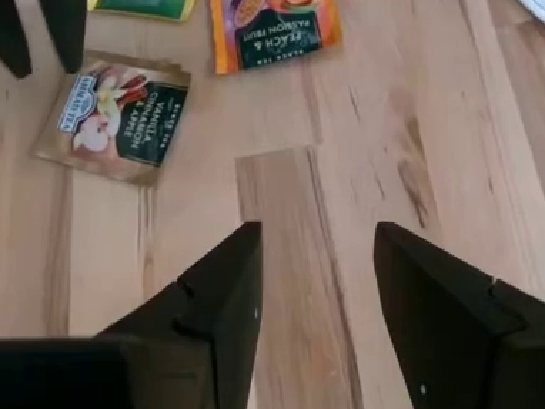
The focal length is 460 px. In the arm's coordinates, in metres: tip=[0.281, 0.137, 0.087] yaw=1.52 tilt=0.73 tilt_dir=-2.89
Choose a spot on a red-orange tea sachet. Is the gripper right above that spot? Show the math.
Red-orange tea sachet: at (271, 0)
Spot straight below the gripper: (366, 272)
Error right in the image: about -0.039 m
Error up in the image: about 0.139 m
Image right, in the arm's axes = (cos(yaw), sin(yaw)) = (cos(1.52), sin(1.52)) = (0.051, 0.999)
Image up, in the arm's axes = (-sin(yaw), cos(yaw)) = (-0.999, 0.051)
Move = error right * image right + error up * image up = -0.039 * (0.051, 0.999) + 0.139 * (-0.999, 0.051) = (-0.141, -0.032) m
Target = tip + move = (0.281, 0.137) + (-0.141, -0.032) = (0.140, 0.105) m
Length of the move = sqrt((-0.141)^2 + (-0.032)^2) = 0.145 m
Lined up (within 0.02 m)? 0.145 >= 0.02, so no
